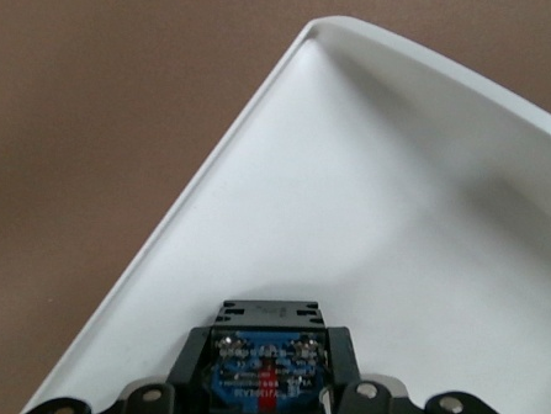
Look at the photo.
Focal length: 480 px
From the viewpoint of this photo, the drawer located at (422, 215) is 165 millimetres away.
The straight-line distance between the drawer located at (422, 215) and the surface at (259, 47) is 122 millimetres.
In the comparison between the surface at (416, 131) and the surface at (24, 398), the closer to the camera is the surface at (416, 131).
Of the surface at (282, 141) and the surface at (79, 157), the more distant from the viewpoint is the surface at (79, 157).
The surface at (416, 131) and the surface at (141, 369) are 124 millimetres apart.
